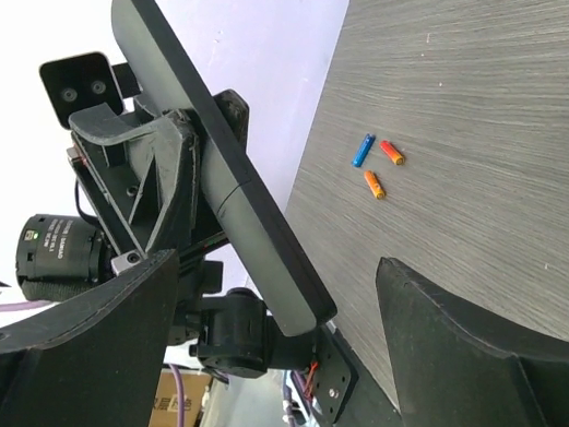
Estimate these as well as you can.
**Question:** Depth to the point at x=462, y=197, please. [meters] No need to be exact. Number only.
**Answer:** 0.35

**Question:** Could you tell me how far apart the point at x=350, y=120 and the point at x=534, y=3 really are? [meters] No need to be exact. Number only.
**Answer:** 0.27

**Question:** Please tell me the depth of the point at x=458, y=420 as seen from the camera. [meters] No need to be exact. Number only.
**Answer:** 0.08

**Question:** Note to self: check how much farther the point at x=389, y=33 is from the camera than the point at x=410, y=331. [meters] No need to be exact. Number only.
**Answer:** 0.40

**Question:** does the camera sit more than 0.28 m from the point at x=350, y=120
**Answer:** Yes

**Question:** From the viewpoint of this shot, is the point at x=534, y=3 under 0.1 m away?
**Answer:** No

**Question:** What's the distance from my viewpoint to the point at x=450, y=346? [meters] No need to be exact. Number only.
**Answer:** 0.09

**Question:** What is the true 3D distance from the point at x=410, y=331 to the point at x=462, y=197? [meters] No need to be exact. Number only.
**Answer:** 0.27

